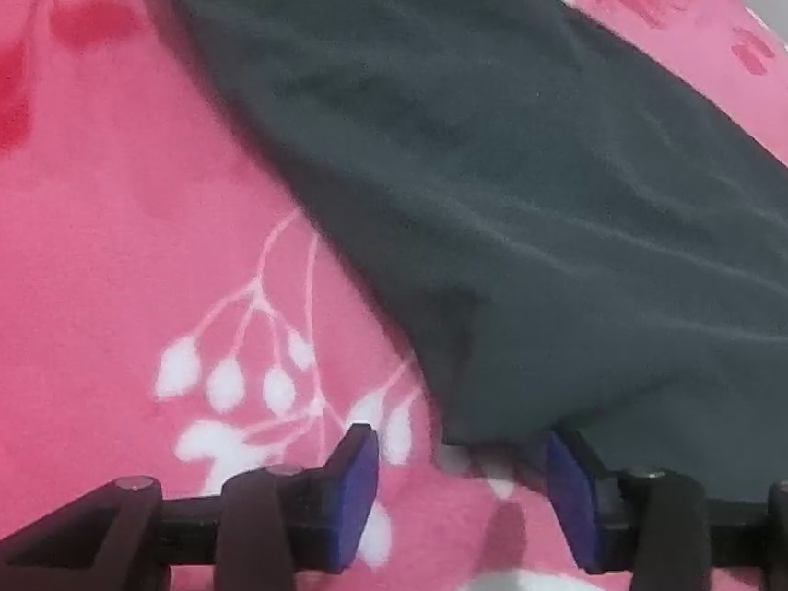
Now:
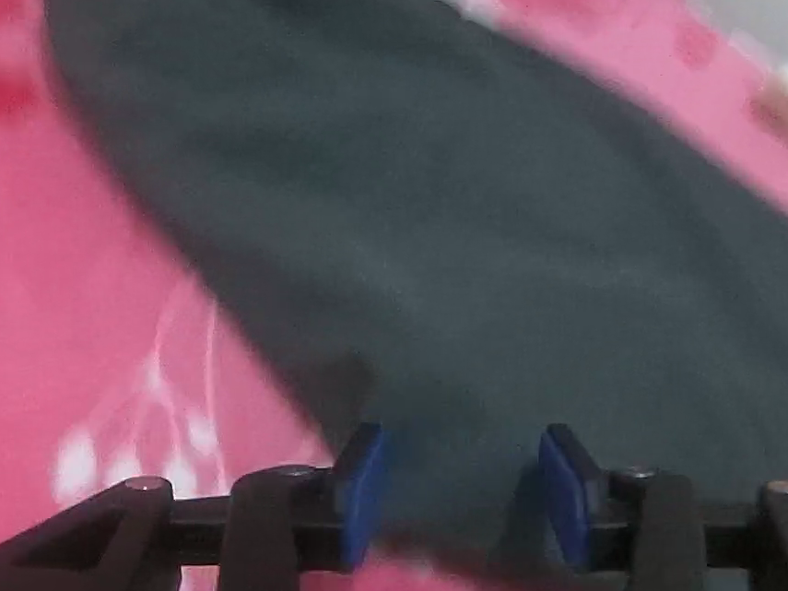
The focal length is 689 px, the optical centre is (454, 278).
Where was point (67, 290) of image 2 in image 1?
[173, 205]
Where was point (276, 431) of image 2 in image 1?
[372, 353]
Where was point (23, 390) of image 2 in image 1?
[127, 293]
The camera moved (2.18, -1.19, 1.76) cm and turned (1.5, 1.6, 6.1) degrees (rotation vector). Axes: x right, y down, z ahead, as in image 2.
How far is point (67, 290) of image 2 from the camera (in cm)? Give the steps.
In image 1: (173, 205)
Lens distortion: too large to triangulate
Depth: about 19.2 cm
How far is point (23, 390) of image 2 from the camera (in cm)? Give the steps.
In image 1: (127, 293)
Lens distortion: too large to triangulate
Depth: about 16.4 cm
